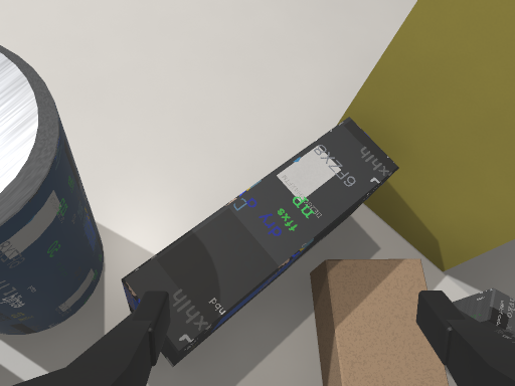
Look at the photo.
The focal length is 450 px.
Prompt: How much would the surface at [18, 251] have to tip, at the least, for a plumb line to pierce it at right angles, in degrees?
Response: 90°

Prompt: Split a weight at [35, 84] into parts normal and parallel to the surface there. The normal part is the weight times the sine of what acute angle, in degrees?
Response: 46°

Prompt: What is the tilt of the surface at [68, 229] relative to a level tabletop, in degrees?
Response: 90°

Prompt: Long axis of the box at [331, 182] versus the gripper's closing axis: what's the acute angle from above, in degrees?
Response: 41°

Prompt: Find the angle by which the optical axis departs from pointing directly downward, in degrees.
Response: 27°

